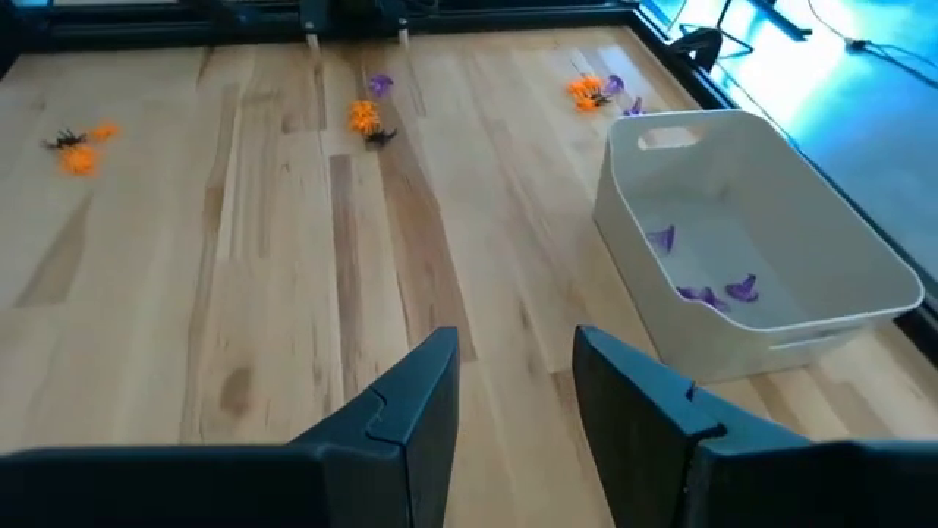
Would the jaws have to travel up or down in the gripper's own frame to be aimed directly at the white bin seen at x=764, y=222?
down
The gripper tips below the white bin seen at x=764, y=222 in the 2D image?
yep
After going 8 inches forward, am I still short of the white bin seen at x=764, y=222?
yep
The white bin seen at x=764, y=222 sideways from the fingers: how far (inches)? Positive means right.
8.7
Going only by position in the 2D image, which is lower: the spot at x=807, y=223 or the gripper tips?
the gripper tips
